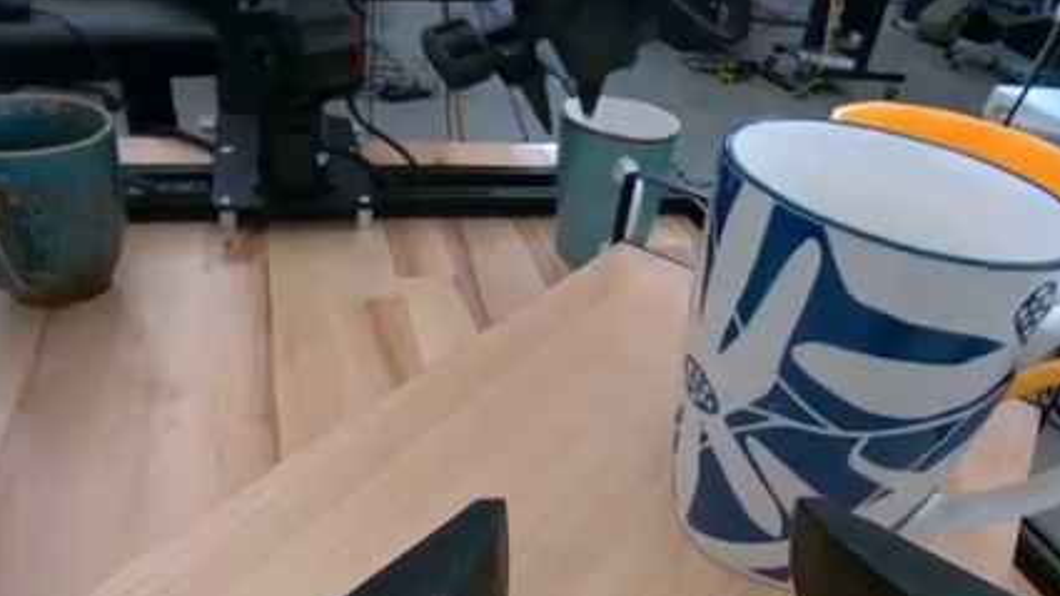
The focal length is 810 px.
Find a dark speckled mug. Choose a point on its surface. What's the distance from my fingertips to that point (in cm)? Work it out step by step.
Where the fingertips would meet: at (661, 526), depth ~ 10.9 cm
Dark speckled mug: at (58, 200), depth ~ 47.2 cm
Forward = object depth - fingertip depth = 47.2 - 10.9 = 36.3 cm
Right of the fingertips ~ -32.0 cm
Down from the fingertips ~ -12.9 cm
Distance = sqrt(forward**2 + right**2 + down**2) = sqrt(36.3**2 + (-32.0)**2 + (-12.9)**2) = 50.1 cm
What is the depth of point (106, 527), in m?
0.389
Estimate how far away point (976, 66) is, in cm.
510.0
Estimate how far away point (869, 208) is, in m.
0.201
